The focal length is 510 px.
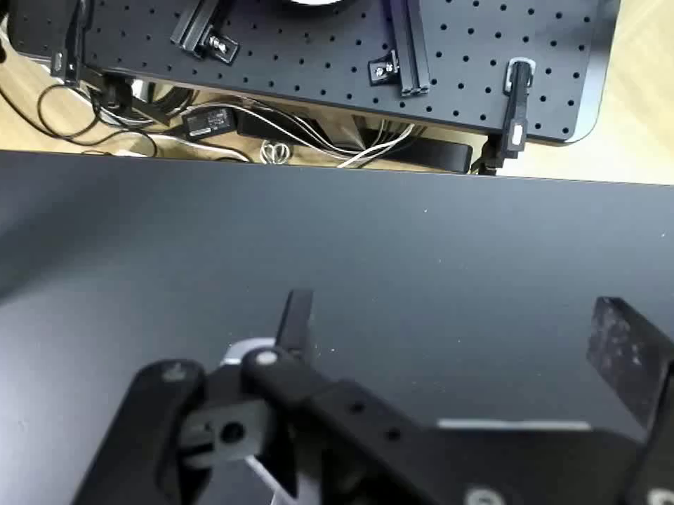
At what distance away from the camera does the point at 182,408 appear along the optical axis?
9.9cm

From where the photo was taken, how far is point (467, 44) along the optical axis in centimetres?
55.1

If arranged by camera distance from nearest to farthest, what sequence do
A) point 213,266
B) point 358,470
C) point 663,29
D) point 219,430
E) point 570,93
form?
point 358,470 → point 219,430 → point 570,93 → point 213,266 → point 663,29

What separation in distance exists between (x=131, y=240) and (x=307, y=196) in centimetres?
21.7

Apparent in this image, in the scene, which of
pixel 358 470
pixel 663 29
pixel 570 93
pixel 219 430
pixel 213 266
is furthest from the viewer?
pixel 663 29

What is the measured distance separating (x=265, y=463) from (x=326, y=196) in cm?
49.1

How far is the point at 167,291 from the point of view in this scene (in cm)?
61.7

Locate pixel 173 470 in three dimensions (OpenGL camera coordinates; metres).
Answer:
(-0.026, -0.035, -0.084)

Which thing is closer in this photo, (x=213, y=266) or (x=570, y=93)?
(x=570, y=93)

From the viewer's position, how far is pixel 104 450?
8.8 cm

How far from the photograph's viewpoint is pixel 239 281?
0.606 m

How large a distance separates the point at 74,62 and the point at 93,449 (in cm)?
46.4

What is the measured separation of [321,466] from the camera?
0.098m

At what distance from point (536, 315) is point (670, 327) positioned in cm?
14.6

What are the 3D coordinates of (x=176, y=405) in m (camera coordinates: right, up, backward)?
(-0.030, -0.029, -0.099)

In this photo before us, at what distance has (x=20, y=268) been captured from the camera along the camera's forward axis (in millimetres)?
638

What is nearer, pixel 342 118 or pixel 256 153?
pixel 342 118

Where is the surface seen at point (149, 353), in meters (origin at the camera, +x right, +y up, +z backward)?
(-0.223, -0.121, -0.622)

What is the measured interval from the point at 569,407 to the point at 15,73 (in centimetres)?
159.4

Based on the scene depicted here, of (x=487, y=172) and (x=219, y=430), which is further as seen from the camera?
(x=487, y=172)

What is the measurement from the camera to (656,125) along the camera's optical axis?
50.46 inches

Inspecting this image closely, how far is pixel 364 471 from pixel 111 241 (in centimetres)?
60.8

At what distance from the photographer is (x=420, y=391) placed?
587mm
